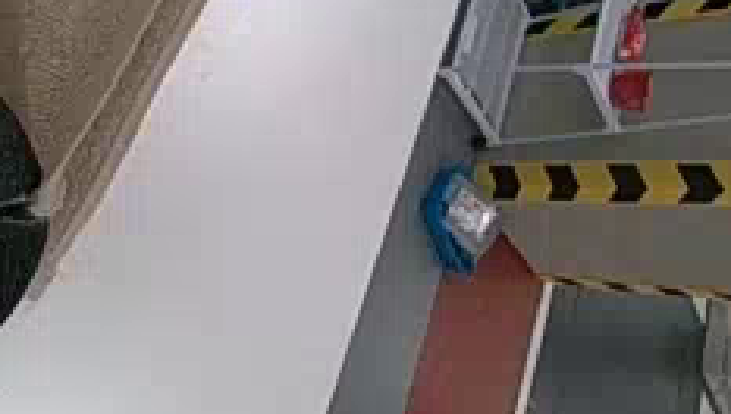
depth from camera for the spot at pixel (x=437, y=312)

About 227cm from the camera.

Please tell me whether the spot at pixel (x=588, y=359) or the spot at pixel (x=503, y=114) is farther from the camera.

The spot at pixel (x=588, y=359) is farther.

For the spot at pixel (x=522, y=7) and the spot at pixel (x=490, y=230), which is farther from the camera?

The spot at pixel (x=522, y=7) lies farther out.

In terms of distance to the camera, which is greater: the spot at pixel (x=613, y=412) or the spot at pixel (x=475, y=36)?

I'd go with the spot at pixel (x=613, y=412).

